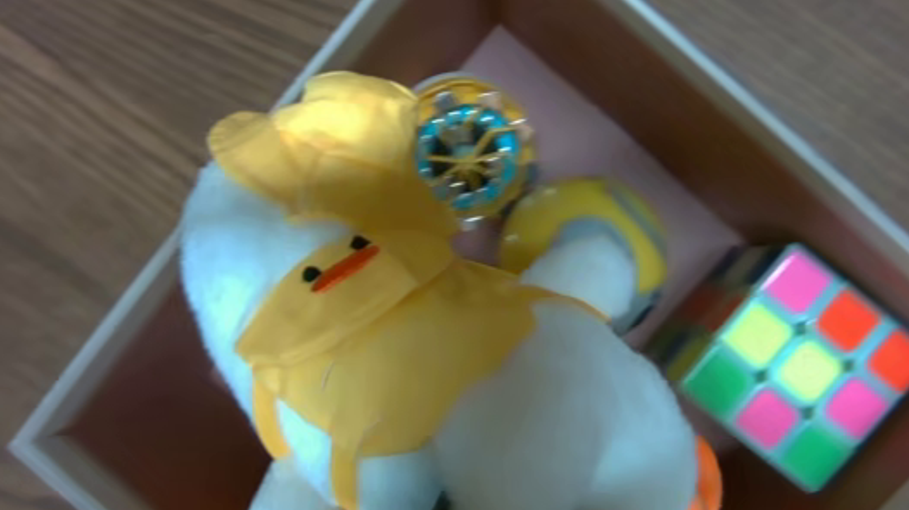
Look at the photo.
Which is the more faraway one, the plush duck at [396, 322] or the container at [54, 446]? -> My answer is the container.
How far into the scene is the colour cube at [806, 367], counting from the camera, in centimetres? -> The camera is 17.0 cm from the colour cube at [806, 367].
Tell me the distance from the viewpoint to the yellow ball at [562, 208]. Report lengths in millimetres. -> Approximately 181 mm.
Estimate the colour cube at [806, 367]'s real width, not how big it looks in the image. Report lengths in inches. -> About 2.8 in across.
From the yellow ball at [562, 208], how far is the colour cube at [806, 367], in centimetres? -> Roughly 8.9 cm in a straight line.
